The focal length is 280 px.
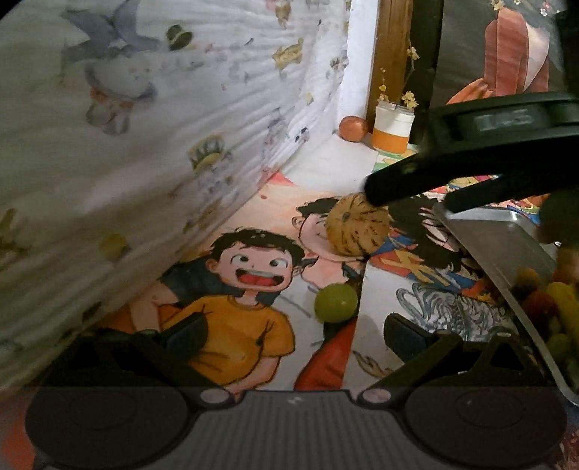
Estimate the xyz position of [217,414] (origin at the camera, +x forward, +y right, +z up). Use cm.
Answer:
(5.0, -1.6, -3.9)

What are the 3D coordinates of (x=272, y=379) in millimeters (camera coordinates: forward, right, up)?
(131, -9, -76)

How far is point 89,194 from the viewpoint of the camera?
9.1cm

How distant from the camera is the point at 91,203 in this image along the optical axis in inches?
3.63

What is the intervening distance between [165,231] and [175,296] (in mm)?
50

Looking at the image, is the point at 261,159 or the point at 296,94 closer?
the point at 261,159

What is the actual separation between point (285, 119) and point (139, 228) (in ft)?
0.624

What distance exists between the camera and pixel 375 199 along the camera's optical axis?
13.9cm

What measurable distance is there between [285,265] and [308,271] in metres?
0.019

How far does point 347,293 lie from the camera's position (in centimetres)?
16.8

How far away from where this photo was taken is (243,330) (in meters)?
0.156

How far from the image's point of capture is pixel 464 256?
0.814 feet

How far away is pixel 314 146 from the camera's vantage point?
1.578ft

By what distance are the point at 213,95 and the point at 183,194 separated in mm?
62

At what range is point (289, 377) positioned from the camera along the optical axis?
0.134 m

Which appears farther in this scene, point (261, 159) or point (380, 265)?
point (261, 159)

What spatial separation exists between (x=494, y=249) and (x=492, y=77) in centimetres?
68.2

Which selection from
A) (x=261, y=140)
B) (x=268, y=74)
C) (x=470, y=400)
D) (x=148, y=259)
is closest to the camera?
(x=470, y=400)

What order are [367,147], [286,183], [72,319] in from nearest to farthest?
1. [72,319]
2. [286,183]
3. [367,147]

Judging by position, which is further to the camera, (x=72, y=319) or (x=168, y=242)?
(x=168, y=242)

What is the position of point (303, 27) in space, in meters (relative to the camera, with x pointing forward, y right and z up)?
(0.220, 0.012, 0.209)

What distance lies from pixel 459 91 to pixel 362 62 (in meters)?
0.353

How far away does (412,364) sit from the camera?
70mm
